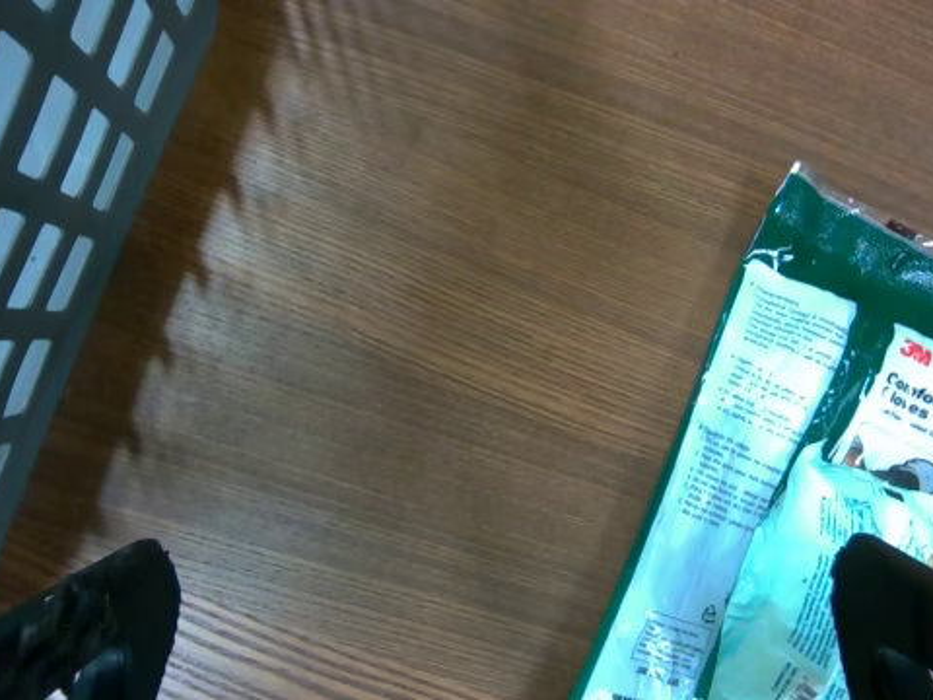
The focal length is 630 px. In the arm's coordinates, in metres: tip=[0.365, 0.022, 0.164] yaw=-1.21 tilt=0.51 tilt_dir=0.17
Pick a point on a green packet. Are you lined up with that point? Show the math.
Green packet: at (862, 339)
Where the gripper would land: (459, 446)
Error right in the picture: about 0.177 m
Error up in the picture: about 0.049 m
Picture right, in the arm's axes = (cos(yaw), sin(yaw)) = (cos(-1.21), sin(-1.21)) = (0.353, -0.936)
Picture up, in the arm's axes = (-sin(yaw), cos(yaw)) = (0.936, 0.353)
Move = error right * picture right + error up * picture up = 0.177 * (0.353, -0.936) + 0.049 * (0.936, 0.353) = (0.108, -0.148) m
Target = tip + move = (0.365, 0.022) + (0.108, -0.148) = (0.473, -0.126) m
Distance to move = sqrt(0.108^2 + (-0.148)^2) = 0.183 m
Lined up (within 0.02 m)? 0.183 >= 0.02, so no
